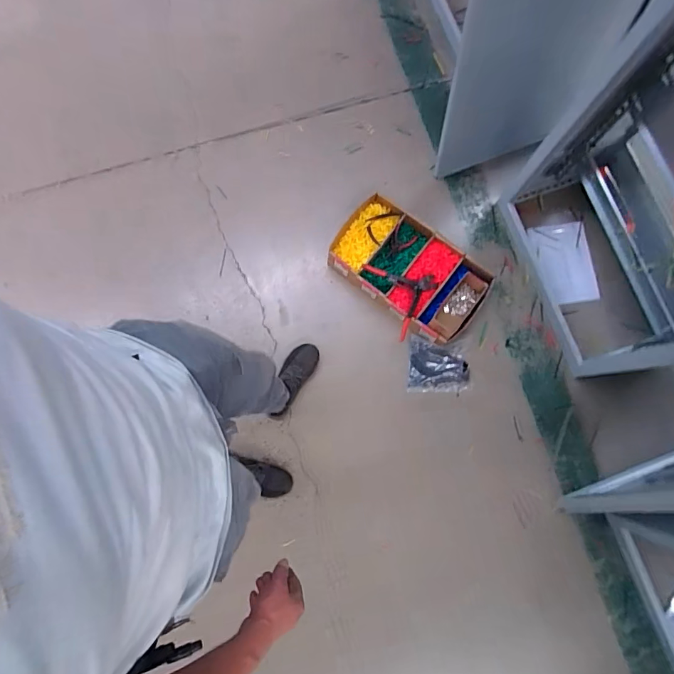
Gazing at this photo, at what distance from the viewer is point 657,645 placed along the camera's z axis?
1281mm

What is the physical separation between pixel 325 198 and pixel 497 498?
121.5 cm

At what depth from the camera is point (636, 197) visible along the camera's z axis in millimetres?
1327

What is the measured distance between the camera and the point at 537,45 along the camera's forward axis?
133.9 cm

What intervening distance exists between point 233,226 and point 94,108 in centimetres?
76.3

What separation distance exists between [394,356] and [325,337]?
0.25 metres

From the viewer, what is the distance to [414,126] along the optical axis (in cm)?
159.0

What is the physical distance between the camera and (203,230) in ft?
5.11

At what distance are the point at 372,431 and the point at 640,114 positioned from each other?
1.18 metres

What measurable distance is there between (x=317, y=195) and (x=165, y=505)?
1.43 meters

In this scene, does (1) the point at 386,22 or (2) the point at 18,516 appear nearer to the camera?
(2) the point at 18,516

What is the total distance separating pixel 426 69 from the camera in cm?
159.4

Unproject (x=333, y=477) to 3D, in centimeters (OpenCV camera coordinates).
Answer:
(-1.2, 47.4, 143.2)

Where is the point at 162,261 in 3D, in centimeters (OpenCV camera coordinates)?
(-66.2, -28.6, 160.9)

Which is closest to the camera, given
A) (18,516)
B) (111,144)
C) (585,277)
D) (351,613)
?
(18,516)

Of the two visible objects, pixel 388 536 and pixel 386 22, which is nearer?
pixel 388 536

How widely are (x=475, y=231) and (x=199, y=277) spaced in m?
1.02

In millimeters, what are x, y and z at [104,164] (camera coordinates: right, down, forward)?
(-873, -648, 1596)

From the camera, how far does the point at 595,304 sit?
1.46m

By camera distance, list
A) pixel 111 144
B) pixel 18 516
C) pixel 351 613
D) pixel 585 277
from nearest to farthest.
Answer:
pixel 18 516
pixel 351 613
pixel 585 277
pixel 111 144

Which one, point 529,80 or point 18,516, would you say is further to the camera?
point 529,80

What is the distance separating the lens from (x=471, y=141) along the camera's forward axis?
5.058 ft

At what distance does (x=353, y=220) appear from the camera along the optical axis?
4.811ft
